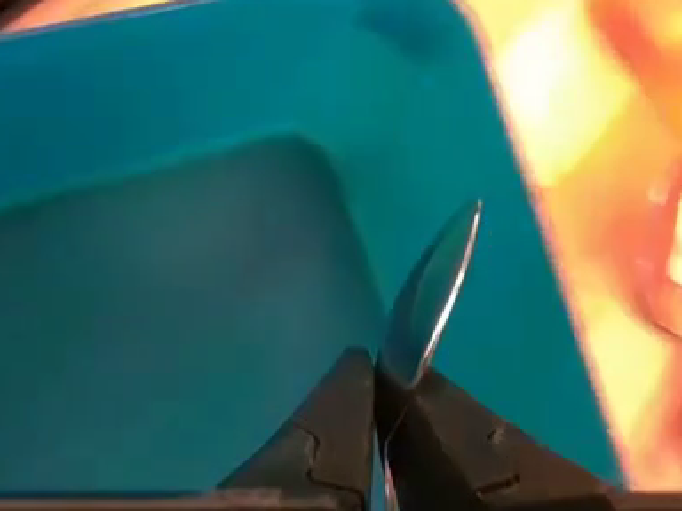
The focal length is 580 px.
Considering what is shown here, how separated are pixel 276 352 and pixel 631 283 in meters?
0.129

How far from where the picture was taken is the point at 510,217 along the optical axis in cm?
11.5

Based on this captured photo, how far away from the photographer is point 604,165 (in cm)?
20.3

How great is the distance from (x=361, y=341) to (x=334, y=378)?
0.242 feet

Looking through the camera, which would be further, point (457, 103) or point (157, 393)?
point (157, 393)

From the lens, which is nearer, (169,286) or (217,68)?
(217,68)

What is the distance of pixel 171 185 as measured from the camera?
0.491 ft

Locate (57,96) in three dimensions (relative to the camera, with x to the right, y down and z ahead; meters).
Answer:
(-0.054, -0.030, 0.109)

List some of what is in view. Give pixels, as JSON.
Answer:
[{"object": "spoon", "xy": [430, 293]}]

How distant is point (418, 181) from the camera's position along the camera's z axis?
0.142m

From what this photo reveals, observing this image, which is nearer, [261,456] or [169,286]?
[261,456]

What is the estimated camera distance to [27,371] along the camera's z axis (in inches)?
5.30

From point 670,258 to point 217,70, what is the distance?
154mm

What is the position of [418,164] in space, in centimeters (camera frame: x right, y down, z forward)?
(1.8, -2.2, 14.0)

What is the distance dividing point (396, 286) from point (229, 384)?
0.053 metres

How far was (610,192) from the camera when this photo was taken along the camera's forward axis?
0.203 meters

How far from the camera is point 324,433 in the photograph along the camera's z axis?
70 millimetres

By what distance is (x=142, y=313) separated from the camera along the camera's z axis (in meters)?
0.145
